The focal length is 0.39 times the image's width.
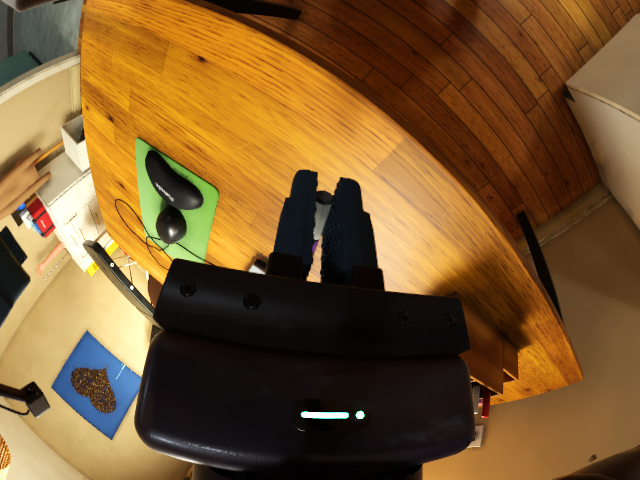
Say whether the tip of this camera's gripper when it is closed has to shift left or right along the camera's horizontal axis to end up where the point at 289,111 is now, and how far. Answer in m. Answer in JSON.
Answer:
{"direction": "left", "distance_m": 0.029}

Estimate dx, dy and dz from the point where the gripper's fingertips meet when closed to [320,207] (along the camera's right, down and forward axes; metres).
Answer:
(0.000, 0.004, -0.011)

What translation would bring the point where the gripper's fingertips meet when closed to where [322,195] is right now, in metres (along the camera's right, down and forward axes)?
(0.001, -0.002, -0.010)

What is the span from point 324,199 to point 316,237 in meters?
0.027

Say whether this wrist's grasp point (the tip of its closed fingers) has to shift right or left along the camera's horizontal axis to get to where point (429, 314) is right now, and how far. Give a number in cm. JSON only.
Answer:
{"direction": "right", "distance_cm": 3.4}

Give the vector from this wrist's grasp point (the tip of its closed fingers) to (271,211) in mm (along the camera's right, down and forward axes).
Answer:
(-61, -16, 179)

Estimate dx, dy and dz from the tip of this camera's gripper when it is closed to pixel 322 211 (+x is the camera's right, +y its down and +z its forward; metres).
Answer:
(0.001, 0.006, -0.009)

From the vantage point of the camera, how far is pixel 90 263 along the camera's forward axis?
2199 mm

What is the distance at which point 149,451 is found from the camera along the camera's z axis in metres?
1.791

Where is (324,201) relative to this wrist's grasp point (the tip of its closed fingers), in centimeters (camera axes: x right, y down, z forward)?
(0.2, 0.2, -1.3)

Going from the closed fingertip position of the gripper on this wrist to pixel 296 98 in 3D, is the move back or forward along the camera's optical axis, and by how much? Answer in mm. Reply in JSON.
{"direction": "forward", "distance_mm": 71}

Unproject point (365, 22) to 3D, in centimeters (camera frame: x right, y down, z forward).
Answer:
(15.8, -75.6, 62.7)

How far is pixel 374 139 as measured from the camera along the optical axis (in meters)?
0.205

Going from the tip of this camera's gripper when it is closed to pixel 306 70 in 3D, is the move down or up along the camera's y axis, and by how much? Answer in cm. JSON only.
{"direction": "up", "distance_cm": 12.5}

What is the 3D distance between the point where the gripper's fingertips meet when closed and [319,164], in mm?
125

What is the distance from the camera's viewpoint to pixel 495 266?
0.243m

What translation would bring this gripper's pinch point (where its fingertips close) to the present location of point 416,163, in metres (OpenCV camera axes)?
(0.086, -0.049, 0.076)

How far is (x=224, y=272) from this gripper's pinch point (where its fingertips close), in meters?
0.076
